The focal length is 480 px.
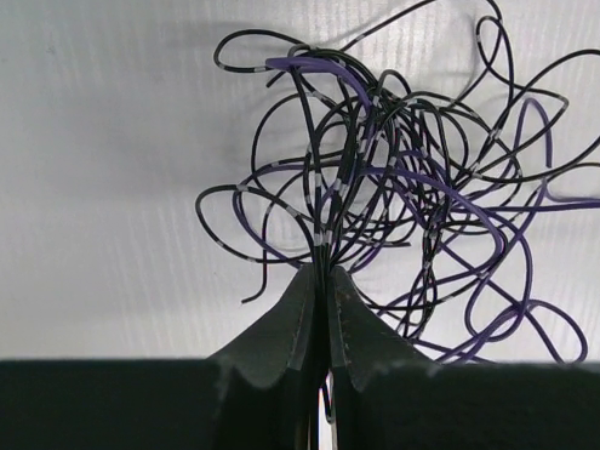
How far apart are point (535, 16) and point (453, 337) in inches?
5.94

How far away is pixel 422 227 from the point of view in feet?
0.665

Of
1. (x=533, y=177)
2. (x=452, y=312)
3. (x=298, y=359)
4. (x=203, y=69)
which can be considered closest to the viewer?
(x=298, y=359)

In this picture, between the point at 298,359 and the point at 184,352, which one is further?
the point at 184,352

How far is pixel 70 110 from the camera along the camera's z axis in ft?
0.559

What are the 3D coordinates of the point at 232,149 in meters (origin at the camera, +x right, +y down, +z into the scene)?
(-0.027, -0.029, 0.183)

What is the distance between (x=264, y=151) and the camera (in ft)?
0.604

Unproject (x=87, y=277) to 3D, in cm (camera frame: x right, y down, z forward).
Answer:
(-8.9, 2.2, 19.8)

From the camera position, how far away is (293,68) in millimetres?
158

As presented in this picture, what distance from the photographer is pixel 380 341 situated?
0.277ft

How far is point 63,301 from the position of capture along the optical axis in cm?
20.1

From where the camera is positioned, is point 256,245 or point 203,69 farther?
point 256,245

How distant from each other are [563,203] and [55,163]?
215 millimetres

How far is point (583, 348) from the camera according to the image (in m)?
0.247

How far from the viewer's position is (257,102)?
17.6 cm

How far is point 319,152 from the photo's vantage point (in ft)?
0.582

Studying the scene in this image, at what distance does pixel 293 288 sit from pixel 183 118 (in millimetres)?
89

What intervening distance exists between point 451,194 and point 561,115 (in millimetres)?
65

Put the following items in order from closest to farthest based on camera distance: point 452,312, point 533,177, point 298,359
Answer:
point 298,359
point 533,177
point 452,312

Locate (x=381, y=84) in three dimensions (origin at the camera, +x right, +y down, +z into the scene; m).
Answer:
(0.027, -0.049, 0.162)

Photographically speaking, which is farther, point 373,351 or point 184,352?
point 184,352

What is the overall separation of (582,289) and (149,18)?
23.2 centimetres

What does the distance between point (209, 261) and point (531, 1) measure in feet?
0.538
